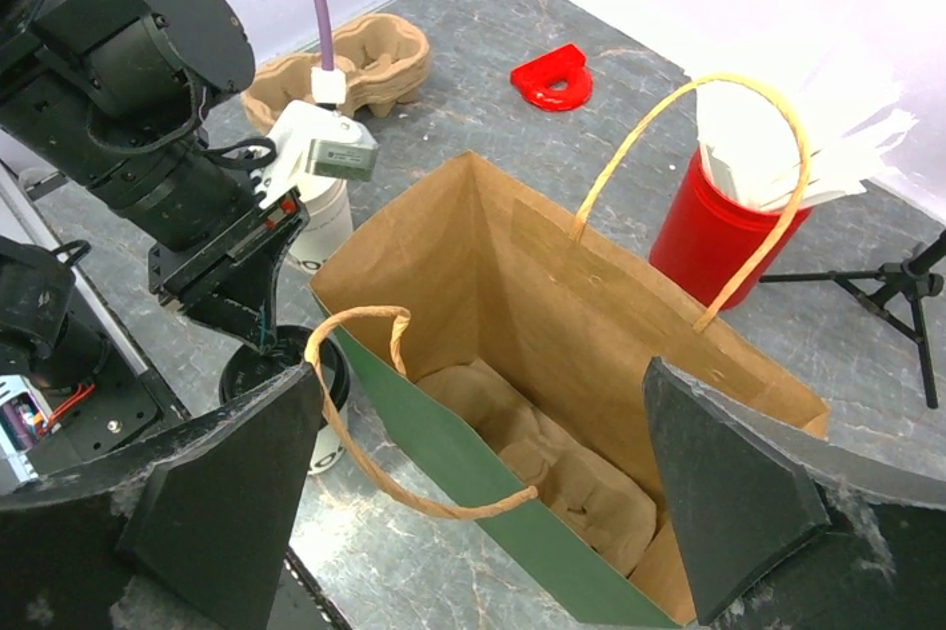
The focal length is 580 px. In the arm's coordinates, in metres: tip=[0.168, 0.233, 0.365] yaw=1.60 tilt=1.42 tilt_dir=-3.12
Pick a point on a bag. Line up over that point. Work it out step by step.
Bag: pixel (534, 302)
Where the gripper would land: (485, 561)
Gap right in the image ~ 0.032 m
Gap up in the image ~ 0.128 m
Image right, in the arm's axes = (cos(yaw), sin(yaw)) = (cos(1.60), sin(1.60)) = (-0.029, 1.000)
Image up, in the arm's axes = (-sin(yaw), cos(yaw)) = (-1.000, -0.029)
Move = gap right * image right + gap up * image up = 0.032 * (-0.029, 1.000) + 0.128 * (-1.000, -0.029) = (-0.129, 0.028) m
New position = tip + move = (0.168, 0.233) + (-0.129, 0.028) = (0.039, 0.261) m
Distance to move = sqrt((-0.129)**2 + 0.028**2) = 0.132 m
Lined up before the move (within 0.02 m)? 0.132 >= 0.02, so no
